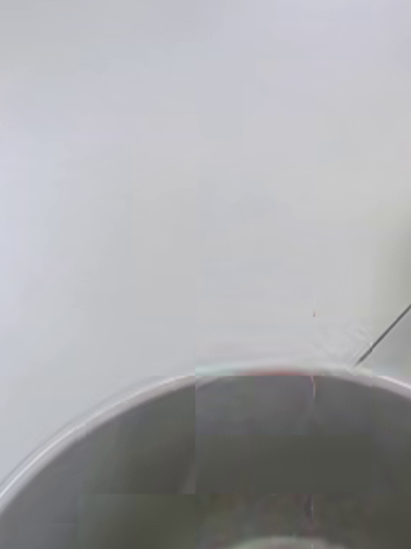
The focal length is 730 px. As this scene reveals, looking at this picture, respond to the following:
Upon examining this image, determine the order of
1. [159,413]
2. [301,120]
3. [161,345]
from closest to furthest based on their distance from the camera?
1. [159,413]
2. [161,345]
3. [301,120]

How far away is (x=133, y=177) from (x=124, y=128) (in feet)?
0.147

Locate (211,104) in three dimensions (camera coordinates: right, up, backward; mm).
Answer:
(6, 125, -567)

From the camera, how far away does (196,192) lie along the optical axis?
1.731 feet

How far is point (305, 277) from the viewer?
48.5 centimetres

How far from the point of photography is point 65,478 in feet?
0.755

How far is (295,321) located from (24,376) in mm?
177

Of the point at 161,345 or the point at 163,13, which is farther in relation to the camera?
the point at 163,13

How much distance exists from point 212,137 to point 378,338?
19.7 centimetres

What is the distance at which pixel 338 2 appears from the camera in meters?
0.605

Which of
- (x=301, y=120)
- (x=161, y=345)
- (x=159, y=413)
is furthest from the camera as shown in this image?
(x=301, y=120)

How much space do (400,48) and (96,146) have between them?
9.63 inches

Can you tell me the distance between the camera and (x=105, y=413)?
22.4 centimetres

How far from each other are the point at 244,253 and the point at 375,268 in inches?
3.50

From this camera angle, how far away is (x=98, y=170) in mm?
545

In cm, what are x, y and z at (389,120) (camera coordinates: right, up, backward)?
(13.6, 11.2, -54.3)

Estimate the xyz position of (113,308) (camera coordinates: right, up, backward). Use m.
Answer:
(-0.060, -0.024, -0.488)

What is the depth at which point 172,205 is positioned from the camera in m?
0.524

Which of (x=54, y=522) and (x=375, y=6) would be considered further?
(x=375, y=6)

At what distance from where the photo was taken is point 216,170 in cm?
53.5

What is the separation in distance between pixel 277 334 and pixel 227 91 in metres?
0.206

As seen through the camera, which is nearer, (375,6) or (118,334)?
(118,334)

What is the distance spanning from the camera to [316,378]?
23.5 centimetres
